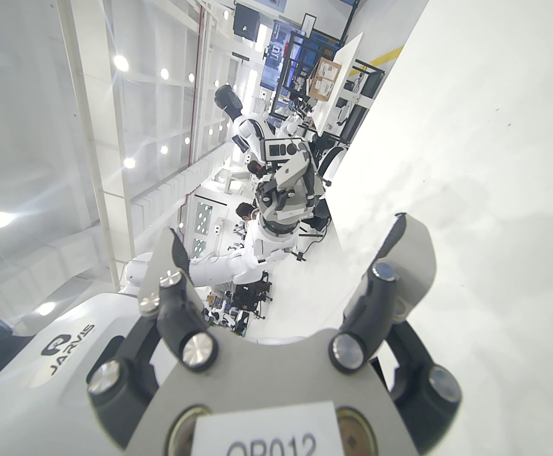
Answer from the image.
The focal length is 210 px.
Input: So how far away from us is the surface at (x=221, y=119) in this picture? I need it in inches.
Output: ~223.1 inches
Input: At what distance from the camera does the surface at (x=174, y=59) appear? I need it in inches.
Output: ~162.6 inches
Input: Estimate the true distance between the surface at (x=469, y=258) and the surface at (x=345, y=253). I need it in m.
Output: ~0.219 metres
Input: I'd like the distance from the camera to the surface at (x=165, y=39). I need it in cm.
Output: ~373.7 centimetres
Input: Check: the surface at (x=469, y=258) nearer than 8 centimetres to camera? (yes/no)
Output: no
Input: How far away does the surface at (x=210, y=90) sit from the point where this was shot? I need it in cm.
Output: ~524.5 centimetres
